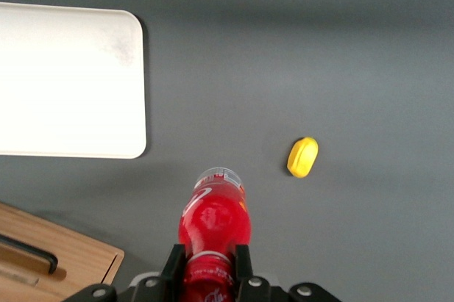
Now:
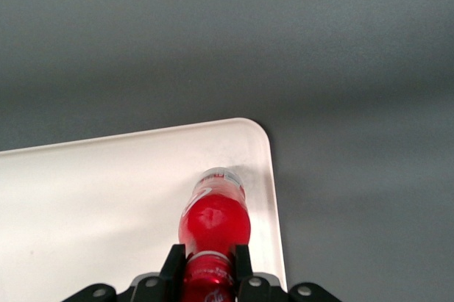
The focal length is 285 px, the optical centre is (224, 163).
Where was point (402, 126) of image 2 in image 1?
[231, 39]
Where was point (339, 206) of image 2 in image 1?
[185, 85]
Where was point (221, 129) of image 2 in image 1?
[112, 17]
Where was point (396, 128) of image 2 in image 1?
[227, 40]
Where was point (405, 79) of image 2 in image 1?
[236, 8]
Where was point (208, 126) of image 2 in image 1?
[104, 13]
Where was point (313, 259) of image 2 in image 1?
[164, 117]
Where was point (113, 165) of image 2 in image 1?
[35, 28]
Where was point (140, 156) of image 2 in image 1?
[55, 25]
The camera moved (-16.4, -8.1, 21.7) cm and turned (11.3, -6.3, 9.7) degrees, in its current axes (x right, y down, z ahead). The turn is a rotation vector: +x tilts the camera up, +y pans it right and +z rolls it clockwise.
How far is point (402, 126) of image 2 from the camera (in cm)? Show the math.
In image 1: (231, 39)
Lens distortion: small
Without the rotation = (231, 39) rotated by (-11.3, 6.3, -9.7) degrees = (246, 99)
Shift in x = 246 - 402 = -156 px
Pixels from centre = 246 - 224 = 22 px
Depth = (focal length * move right - pixels from centre * move ahead) / shift = (285 * (-16.4) - 22 * 21.7) / (-156) = (-4674 - 477.4) / (-156) = -5151.4 / (-156) = 33.0 cm
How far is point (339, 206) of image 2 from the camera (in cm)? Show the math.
In image 1: (185, 85)
Lens distortion: small
Without the rotation = (185, 85) rotated by (-11.3, 6.3, -9.7) degrees = (210, 148)
Shift in x = 210 - 339 = -129 px
Pixels from centre = 210 - 224 = -14 px
Depth = (focal length * move right - pixels from centre * move ahead) / shift = (285 * (-16.4) - (-14) * 21.7) / (-129) = (-4674 - (-303.8)) / (-129) = -4370.2 / (-129) = 33.9 cm
